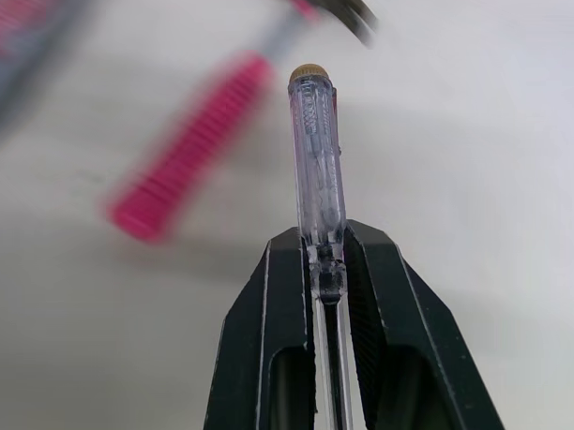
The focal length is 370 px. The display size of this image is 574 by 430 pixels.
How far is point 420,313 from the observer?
6.3 cm

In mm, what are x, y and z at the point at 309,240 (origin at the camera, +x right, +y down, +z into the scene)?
(6, 6, 93)

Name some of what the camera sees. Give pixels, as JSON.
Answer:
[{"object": "clear-handled screwdriver", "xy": [316, 148]}]

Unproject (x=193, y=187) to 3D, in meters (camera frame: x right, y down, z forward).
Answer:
(-0.039, -0.011, 0.152)

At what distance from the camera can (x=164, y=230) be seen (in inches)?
5.57

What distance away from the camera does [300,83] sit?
0.11 m

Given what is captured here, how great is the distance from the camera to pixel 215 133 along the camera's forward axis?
16.2 centimetres

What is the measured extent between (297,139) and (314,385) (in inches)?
2.65

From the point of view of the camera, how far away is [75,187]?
0.15 meters

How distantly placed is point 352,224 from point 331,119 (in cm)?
3.3

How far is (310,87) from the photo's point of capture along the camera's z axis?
0.11 meters

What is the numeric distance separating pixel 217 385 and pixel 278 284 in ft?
0.07

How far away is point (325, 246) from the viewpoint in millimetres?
92

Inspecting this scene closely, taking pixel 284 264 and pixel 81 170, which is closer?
pixel 284 264

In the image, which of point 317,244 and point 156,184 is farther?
point 156,184

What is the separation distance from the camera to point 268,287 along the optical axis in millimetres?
69

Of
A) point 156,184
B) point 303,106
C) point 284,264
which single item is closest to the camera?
point 284,264

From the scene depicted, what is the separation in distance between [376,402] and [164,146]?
0.441ft
